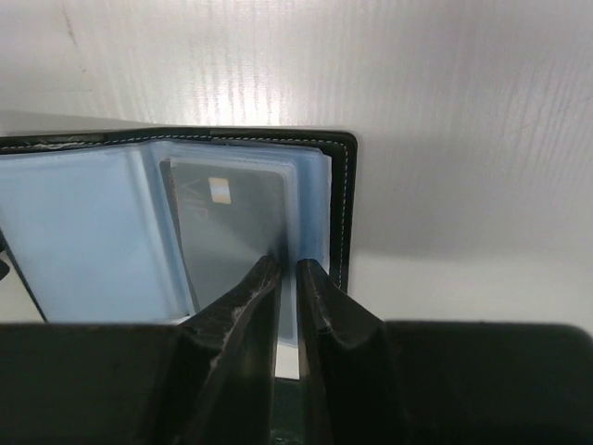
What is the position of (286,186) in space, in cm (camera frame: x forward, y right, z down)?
(13.9, -0.3, -1.3)

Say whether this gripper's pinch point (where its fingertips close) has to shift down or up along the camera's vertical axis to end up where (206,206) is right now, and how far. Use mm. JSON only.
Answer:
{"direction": "up", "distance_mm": 24}

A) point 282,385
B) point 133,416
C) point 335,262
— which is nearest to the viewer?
point 133,416

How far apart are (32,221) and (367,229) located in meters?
0.15

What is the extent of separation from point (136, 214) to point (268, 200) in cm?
6.3

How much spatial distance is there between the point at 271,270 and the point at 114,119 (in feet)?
0.30

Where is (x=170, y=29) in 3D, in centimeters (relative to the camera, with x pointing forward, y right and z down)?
(12.9, -4.4, -6.8)

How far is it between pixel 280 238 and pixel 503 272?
10.2 cm

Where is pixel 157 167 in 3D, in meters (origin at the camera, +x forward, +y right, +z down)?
(0.154, -0.058, -0.022)

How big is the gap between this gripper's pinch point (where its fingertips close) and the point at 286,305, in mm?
27

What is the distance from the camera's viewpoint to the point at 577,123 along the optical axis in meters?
0.13

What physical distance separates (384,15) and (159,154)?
0.10 m

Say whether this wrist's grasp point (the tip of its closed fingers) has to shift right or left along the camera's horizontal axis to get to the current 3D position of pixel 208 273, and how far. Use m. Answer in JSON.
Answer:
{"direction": "left", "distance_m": 0.038}

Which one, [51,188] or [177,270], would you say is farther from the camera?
[177,270]

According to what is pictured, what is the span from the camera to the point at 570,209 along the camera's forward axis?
143 mm

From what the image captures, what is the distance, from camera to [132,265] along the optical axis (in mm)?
174

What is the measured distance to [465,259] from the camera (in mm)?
162

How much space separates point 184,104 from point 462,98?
104 millimetres

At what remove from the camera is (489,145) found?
0.14 m

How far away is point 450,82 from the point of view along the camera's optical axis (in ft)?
0.41

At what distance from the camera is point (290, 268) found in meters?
0.16

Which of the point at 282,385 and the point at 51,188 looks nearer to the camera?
the point at 51,188

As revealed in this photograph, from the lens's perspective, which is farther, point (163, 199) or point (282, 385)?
point (282, 385)

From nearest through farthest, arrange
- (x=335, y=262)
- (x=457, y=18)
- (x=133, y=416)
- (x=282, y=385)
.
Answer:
(x=133, y=416)
(x=457, y=18)
(x=335, y=262)
(x=282, y=385)

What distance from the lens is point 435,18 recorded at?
0.12 m

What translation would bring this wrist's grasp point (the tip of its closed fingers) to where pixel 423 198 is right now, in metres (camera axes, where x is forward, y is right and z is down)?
(0.000, 0.056, -0.027)

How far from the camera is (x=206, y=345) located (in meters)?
0.04
